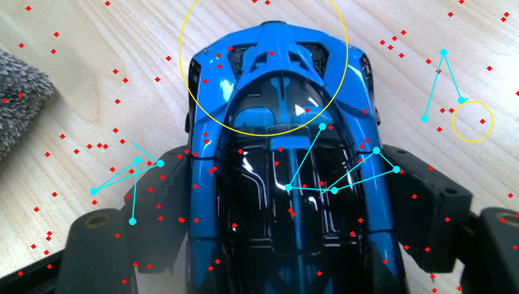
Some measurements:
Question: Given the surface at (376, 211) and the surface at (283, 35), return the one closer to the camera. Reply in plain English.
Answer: Going with the surface at (376, 211).

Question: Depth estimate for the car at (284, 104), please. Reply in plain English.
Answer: It's about 3.2 in away.

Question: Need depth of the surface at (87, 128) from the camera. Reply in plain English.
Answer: It's roughly 4.6 in from the lens.

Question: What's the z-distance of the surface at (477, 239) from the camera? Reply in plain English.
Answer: Estimated at 2.3 in.

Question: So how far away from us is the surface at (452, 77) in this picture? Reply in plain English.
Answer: Looks like 4.7 in.

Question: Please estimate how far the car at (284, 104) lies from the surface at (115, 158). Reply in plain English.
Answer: About 3.0 in apart.

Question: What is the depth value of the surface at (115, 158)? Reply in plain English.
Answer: 4.4 in from the camera.

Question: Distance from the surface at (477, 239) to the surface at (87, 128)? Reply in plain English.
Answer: 5.5 in

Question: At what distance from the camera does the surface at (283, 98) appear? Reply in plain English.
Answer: Depth: 3.2 in.

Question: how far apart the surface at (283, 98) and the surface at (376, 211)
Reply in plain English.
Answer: They're about 1.6 in apart.

